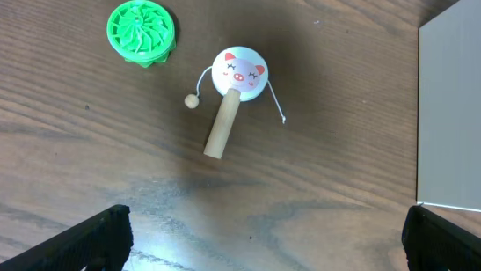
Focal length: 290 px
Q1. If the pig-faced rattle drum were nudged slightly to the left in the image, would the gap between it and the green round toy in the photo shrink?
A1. yes

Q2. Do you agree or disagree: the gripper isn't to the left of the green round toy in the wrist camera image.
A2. agree

